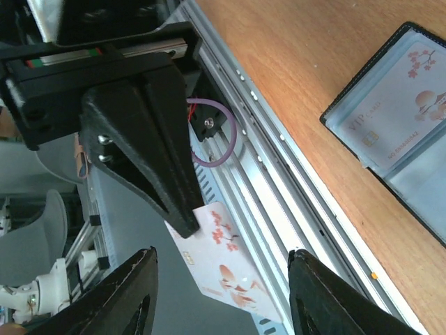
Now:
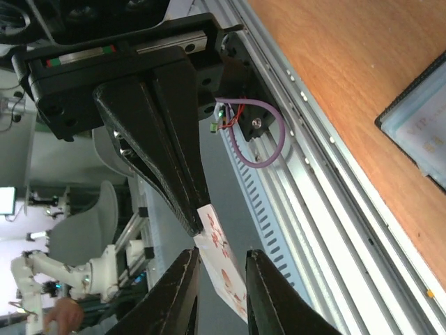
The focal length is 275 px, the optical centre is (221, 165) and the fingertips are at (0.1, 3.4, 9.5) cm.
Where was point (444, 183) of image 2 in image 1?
[381, 174]
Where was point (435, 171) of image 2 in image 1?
[374, 163]
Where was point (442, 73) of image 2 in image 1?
[375, 73]
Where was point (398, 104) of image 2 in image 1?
[340, 101]
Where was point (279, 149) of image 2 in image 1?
[231, 147]
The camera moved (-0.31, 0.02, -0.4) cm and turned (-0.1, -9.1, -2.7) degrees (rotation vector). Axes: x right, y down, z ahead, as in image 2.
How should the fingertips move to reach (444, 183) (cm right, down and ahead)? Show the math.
Match in image 1: (381, 174)
Lens distortion: small
Corrected for the turn = (381, 174) rotated by (0.1, 9.1, 2.7) degrees = (445, 184)
Parallax in x = 445 - 444 = 1 px, too small to triangulate
Depth ≈ 20.3 cm
Right of the camera ≈ 16.7 cm
Down from the camera ≈ 1.4 cm
Offset = (right, down, depth) - fingertips = (16.7, 1.4, 20.3) - (0.1, 3.4, 9.5) = (16.6, -2.0, 10.8) cm
Between the fingers? no
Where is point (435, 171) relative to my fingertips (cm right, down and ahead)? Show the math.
Match in image 1: (374, 163)
Lens distortion: small
Corrected for the turn = (374, 163) rotated by (0.1, 9.1, 2.7) degrees = (437, 171)
Parallax in x = 437 - 435 = 2 px, too small to triangulate
Depth ≈ 20.6 cm
Right of the camera ≈ 16.3 cm
Down from the camera ≈ 0.4 cm
Offset = (right, down, depth) - fingertips = (16.3, 0.4, 20.6) - (0.1, 3.4, 9.5) = (16.2, -3.0, 11.1) cm
Between the fingers? no
